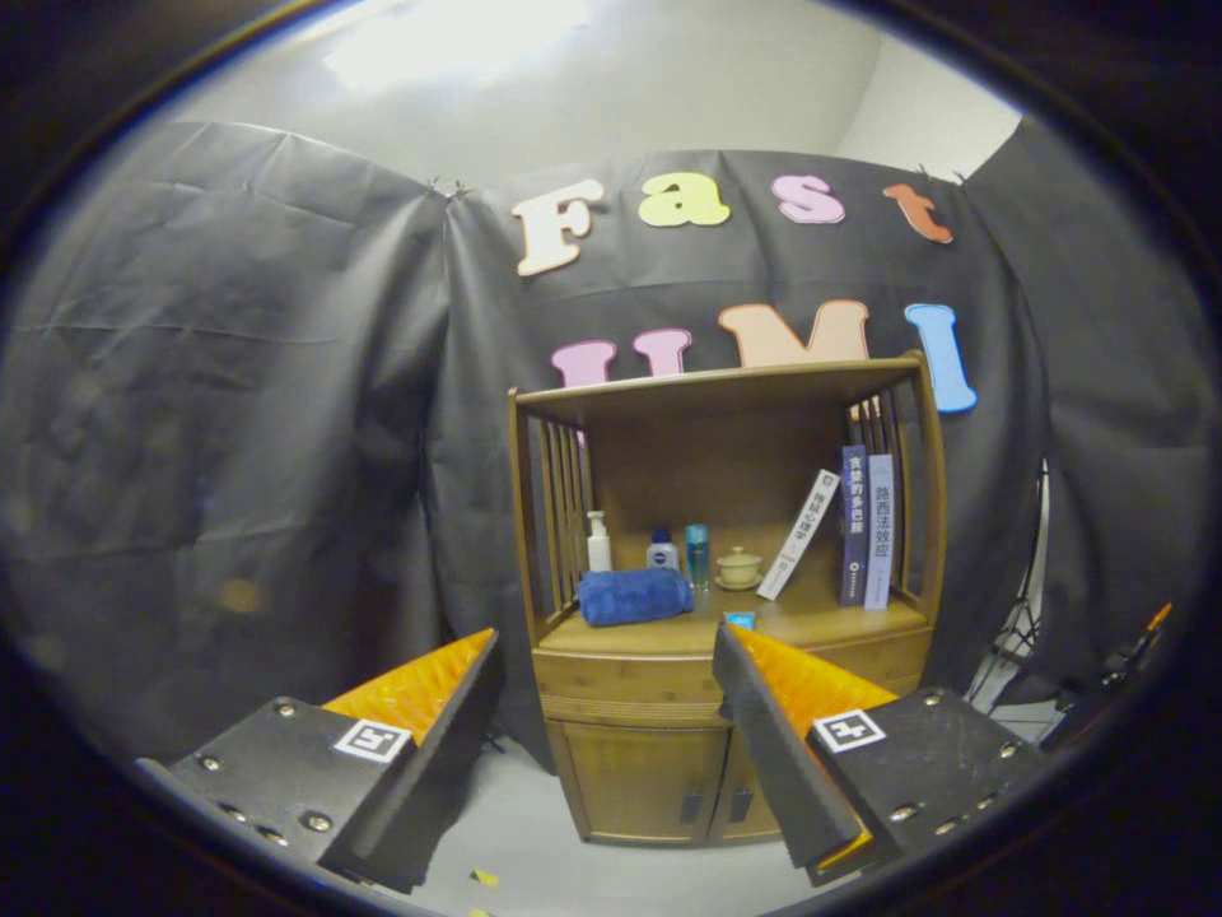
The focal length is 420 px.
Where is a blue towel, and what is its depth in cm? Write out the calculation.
Location: (626, 596)
Opposite edges: (579, 600), (691, 593)
Apparent span = √((691 − 579)² + (600 − 593)²) = 112 px
Actual span ≈ 17.4 cm
Depth = focal length × actual span / apparent span = 420 × 17.4 / 112 = 65.2 cm
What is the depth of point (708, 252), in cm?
90.0
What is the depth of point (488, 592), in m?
0.884
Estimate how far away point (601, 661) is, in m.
0.500
